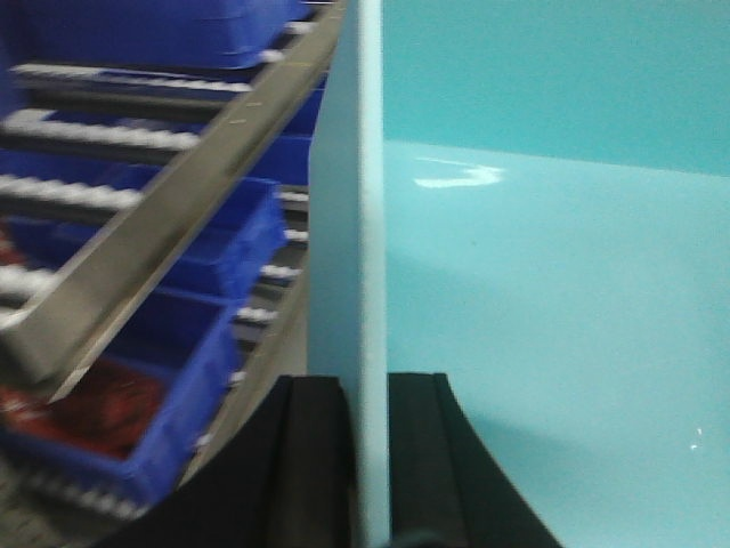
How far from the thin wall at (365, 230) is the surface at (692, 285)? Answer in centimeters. 18.5
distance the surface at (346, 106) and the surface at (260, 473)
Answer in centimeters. 9.4
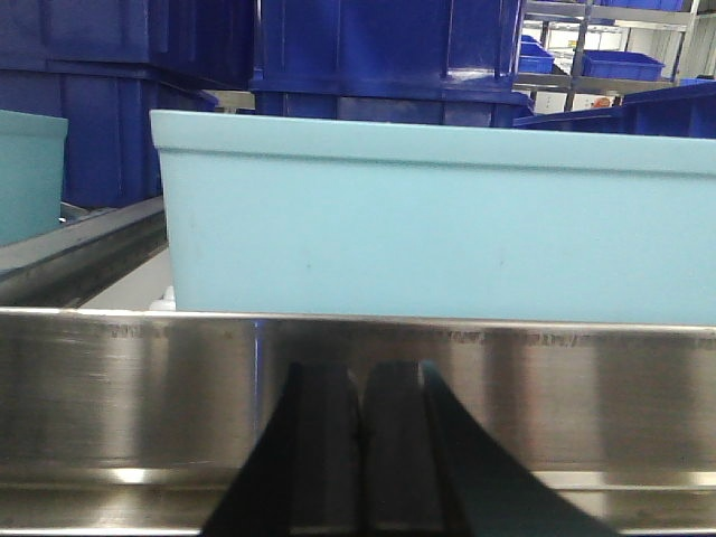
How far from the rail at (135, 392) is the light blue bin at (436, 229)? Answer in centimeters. 15.2
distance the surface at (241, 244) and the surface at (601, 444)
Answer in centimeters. 19.4
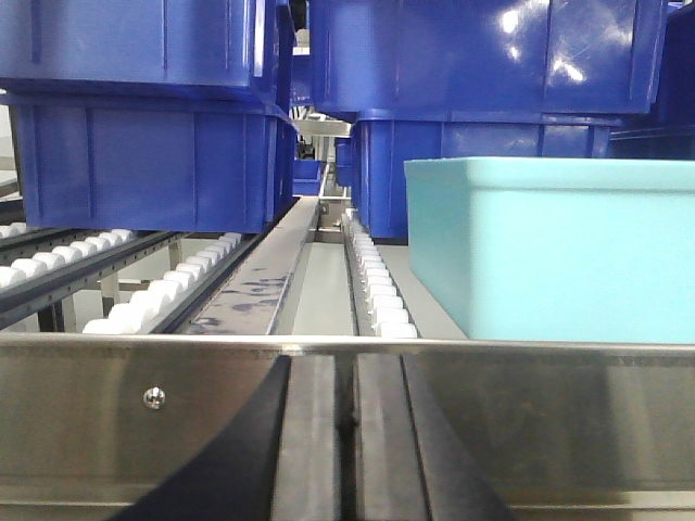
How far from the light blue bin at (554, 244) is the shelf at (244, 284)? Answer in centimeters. 22.0
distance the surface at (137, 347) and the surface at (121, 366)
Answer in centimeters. 1.1
